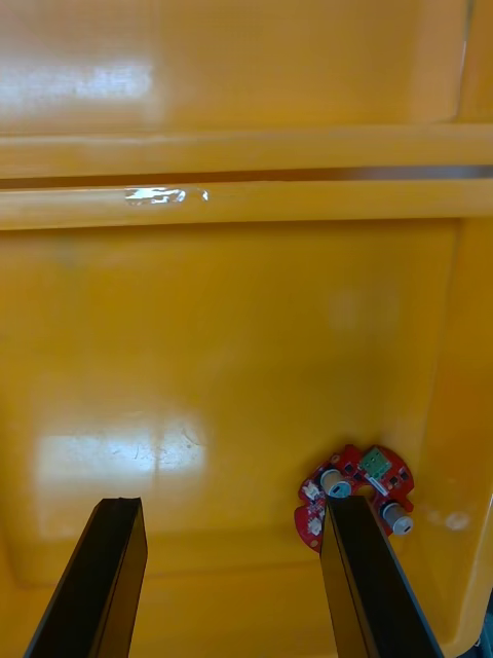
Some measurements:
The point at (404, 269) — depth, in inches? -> It's 9.4 in away.
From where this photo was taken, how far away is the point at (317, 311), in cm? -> I'd estimate 24.2 cm.
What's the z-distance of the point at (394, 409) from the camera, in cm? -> It's about 27.1 cm away.
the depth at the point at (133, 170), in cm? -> I'd say 14.9 cm.
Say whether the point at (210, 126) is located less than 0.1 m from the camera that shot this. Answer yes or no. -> no
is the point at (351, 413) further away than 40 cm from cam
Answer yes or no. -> no
